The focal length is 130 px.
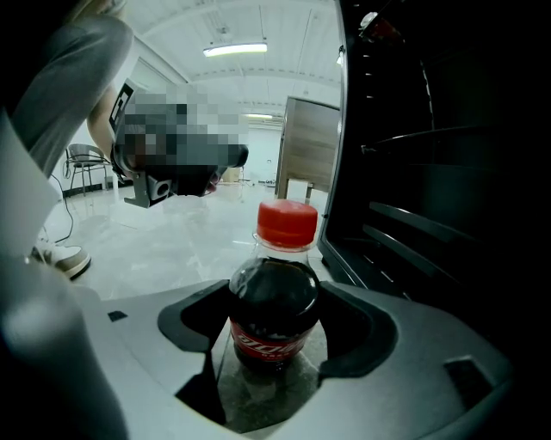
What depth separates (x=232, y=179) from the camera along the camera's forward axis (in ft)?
11.166

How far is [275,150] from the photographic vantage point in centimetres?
490.8

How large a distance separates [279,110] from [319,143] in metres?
4.333

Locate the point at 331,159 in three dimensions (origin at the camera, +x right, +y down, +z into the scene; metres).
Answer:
(0.385, -0.406, 0.843)

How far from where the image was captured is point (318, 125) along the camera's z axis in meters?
0.770

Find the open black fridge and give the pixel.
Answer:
(430, 173)

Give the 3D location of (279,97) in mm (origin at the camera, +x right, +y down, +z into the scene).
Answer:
(93, -3677, 3201)

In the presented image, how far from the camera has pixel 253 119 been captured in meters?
4.156

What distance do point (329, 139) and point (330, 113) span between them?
0.662 feet

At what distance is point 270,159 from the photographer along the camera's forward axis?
5.002m

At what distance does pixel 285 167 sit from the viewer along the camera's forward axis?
853 mm

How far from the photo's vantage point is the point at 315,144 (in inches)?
32.00

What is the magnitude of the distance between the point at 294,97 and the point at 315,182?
2.030 ft

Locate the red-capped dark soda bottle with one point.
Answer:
(274, 296)

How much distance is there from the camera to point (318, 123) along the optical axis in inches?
30.15

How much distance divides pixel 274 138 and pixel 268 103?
1.400 m
